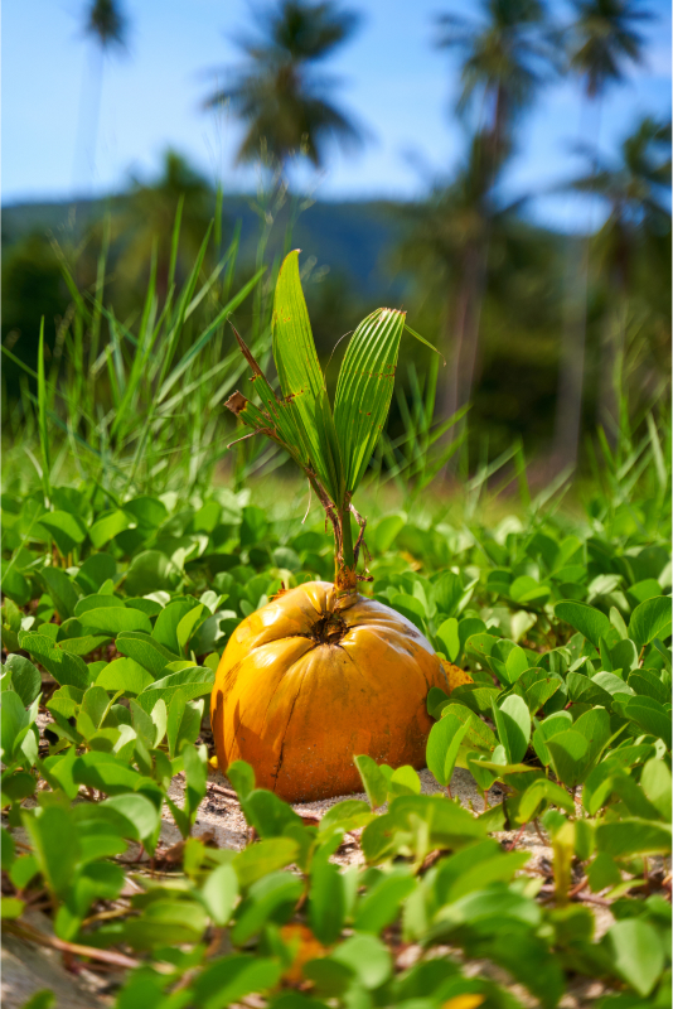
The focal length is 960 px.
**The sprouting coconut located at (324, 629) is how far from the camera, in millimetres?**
About 1144 millimetres.

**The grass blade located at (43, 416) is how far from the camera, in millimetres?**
About 1425 millimetres.

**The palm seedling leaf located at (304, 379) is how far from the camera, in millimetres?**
About 1113 millimetres.

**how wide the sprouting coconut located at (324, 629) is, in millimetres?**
About 261 millimetres.

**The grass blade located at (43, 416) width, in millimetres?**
About 11 millimetres.

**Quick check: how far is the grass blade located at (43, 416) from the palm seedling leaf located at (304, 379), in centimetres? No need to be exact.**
About 51 centimetres.

